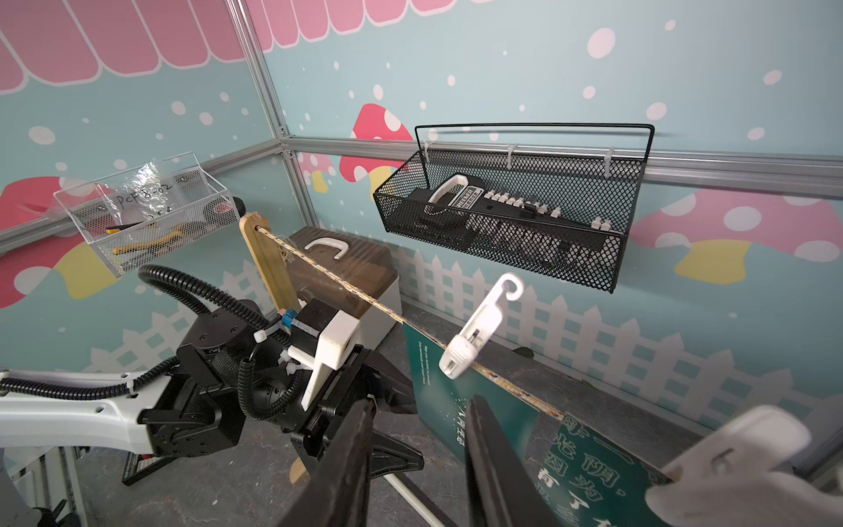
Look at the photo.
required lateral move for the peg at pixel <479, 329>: Right.
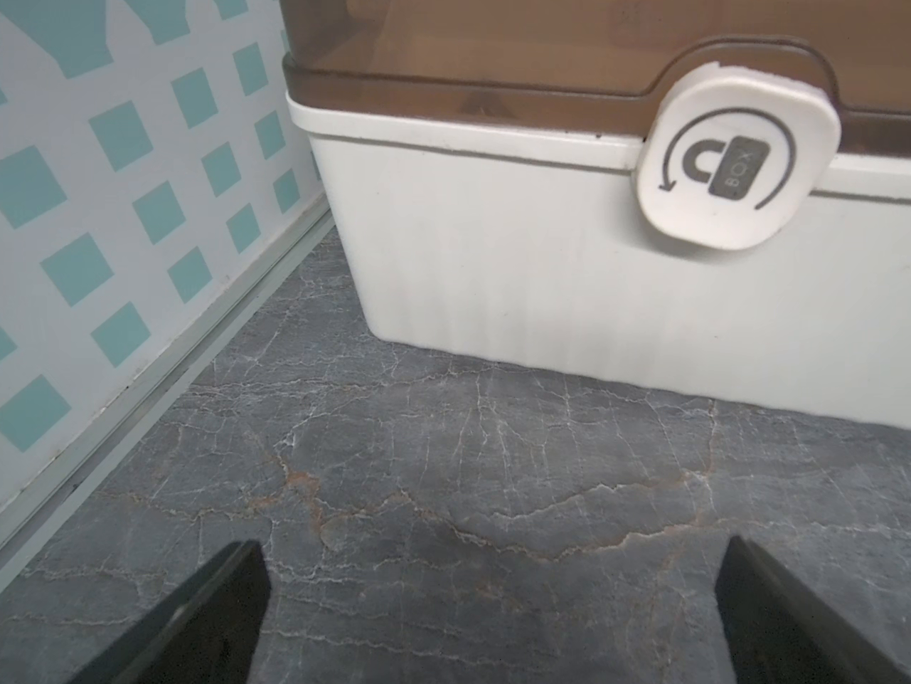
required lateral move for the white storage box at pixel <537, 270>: Right.
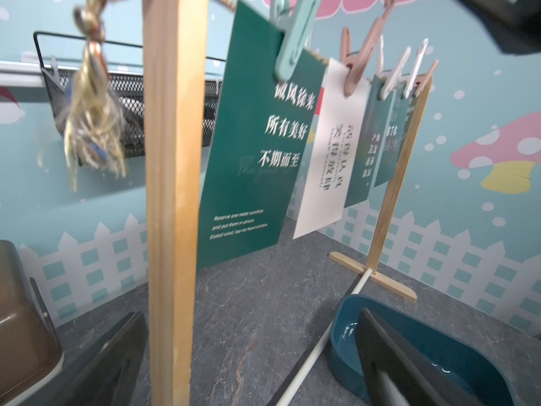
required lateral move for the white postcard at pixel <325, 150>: Right.
